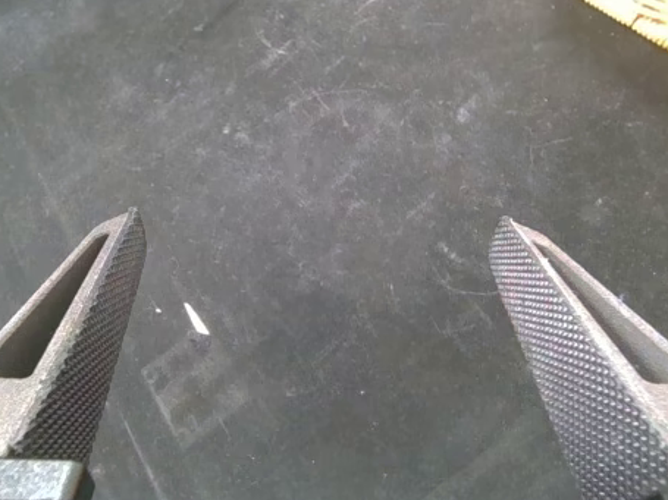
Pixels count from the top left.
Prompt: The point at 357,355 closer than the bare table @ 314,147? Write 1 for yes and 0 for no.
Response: 1

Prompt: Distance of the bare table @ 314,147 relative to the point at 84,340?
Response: 8.1 inches

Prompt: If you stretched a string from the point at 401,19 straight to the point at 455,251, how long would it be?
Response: 5.6 inches

